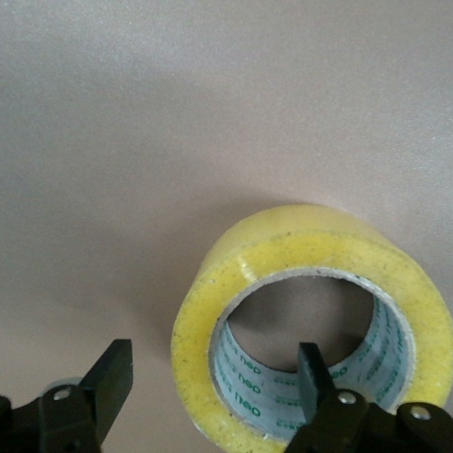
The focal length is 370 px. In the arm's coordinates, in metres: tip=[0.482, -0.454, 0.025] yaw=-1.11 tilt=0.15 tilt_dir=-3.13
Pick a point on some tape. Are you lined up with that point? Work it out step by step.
Tape: at (240, 401)
Where the gripper would land: (215, 368)
Offset right in the image ~ 0.011 m
Offset up in the image ~ -0.013 m
Image right, in the arm's axes = (cos(yaw), sin(yaw)) = (cos(-1.11), sin(-1.11)) = (0.445, -0.896)
Image up, in the arm's axes = (-sin(yaw), cos(yaw)) = (0.896, 0.445)
Move = offset right * image right + offset up * image up = 0.011 * (0.445, -0.896) + (-0.013) * (0.896, 0.445) = (-0.007, -0.016) m
Target = tip + move = (0.482, -0.454) + (-0.007, -0.016) = (0.475, -0.470) m
Distance to move = sqrt((-0.007)**2 + (-0.016)**2) = 0.017 m
Lined up (within 0.02 m)? 0.017 < 0.02, so yes
